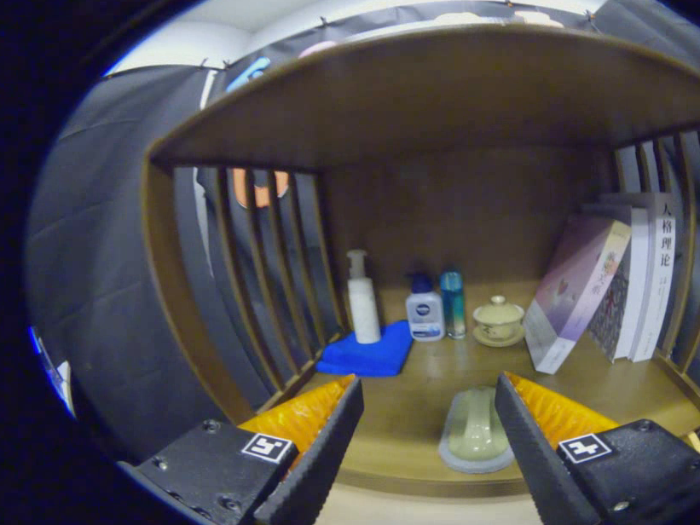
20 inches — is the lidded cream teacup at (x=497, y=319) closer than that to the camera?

Yes.

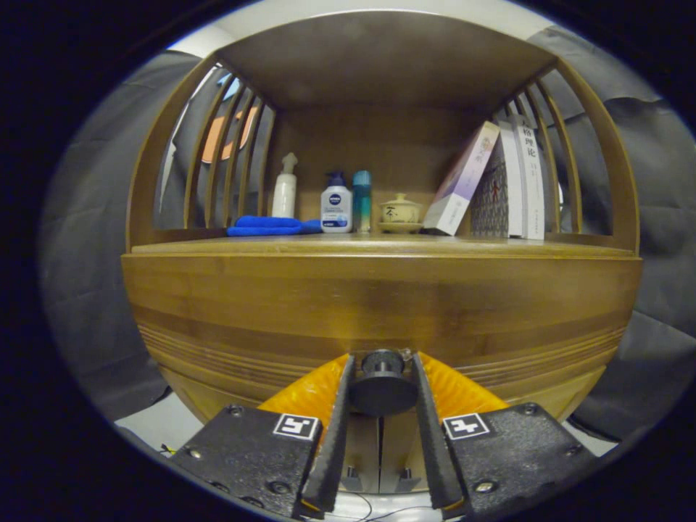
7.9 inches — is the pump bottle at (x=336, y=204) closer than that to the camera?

No.

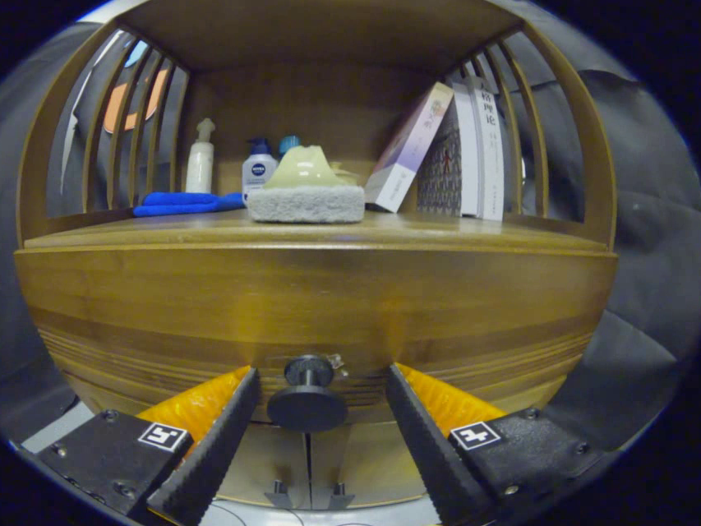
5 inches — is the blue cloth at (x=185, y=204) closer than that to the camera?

No.

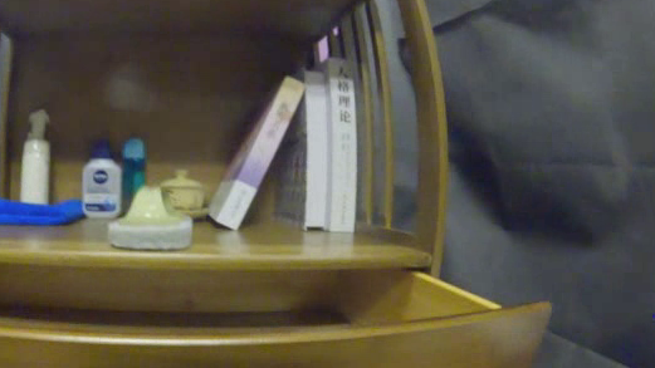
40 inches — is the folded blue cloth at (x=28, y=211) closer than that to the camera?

Yes.

